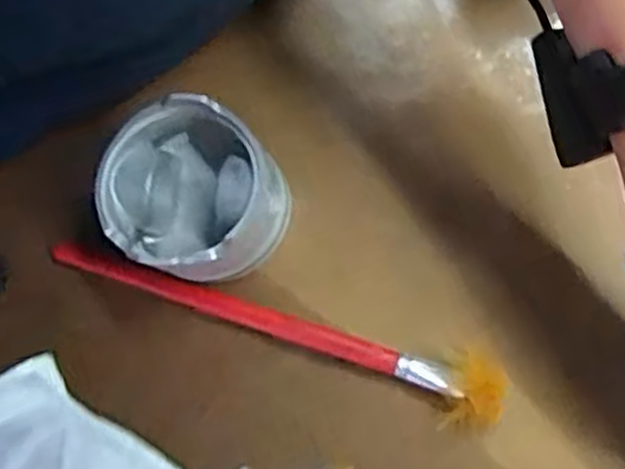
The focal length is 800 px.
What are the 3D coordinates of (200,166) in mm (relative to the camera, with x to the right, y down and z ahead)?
(-67, -44, 511)

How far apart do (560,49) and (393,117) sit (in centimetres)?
16.3

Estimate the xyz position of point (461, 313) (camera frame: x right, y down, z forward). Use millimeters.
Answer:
(92, 48, 495)

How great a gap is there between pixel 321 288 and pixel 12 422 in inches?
8.51

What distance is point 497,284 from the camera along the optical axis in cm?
50.2

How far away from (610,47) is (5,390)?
0.902ft

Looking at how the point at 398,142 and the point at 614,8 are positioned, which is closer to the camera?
the point at 614,8

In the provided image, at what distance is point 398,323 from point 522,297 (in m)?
0.081

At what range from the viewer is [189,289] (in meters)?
0.505

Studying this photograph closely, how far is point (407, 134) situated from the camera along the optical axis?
0.520 meters

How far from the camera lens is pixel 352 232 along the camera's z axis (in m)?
0.512

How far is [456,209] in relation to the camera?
509mm

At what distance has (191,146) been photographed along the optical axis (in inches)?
19.93

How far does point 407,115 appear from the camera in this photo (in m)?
0.521

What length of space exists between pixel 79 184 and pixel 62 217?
0.96 inches

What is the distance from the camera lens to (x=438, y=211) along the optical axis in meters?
0.509

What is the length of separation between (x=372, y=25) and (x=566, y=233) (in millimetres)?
191

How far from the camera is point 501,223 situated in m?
0.509

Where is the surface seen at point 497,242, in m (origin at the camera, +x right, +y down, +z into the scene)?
(0.119, 0.005, 0.507)

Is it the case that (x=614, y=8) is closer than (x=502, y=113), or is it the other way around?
(x=614, y=8)

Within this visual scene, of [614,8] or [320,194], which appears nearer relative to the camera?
[614,8]
